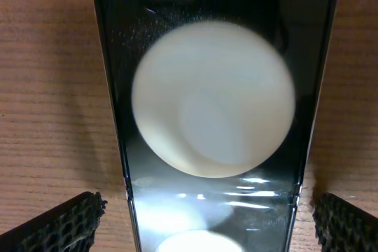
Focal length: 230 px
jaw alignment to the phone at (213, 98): right: 0.3 cm; up: 4.7 cm
